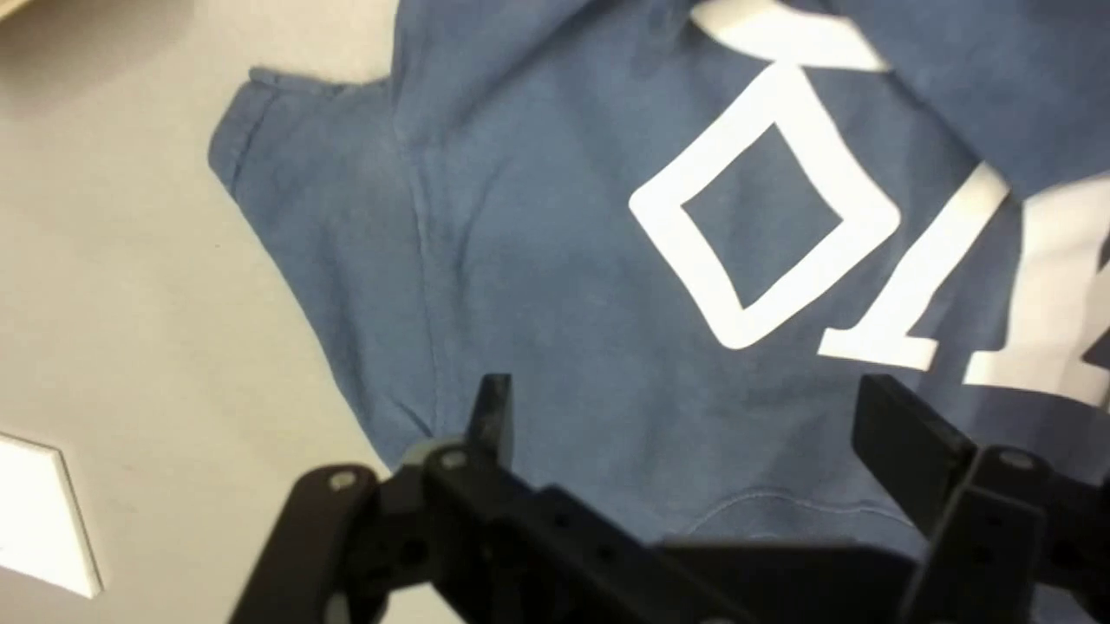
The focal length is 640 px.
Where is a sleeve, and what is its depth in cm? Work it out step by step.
Pixel: (306, 161)
Opposite edges: (288, 75), (368, 436)
Size in the image = √((368 - 288)² + (436 - 75)²) = 370 px
True size ≈ 17.5 cm
Depth = focal length · true size / size in the image = 640 · 17.5 / 370 = 30.3 cm
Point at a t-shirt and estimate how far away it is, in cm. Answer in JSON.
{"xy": [653, 204], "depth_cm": 24.1}
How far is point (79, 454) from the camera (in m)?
0.422
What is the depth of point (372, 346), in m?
0.313
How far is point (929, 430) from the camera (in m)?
0.127
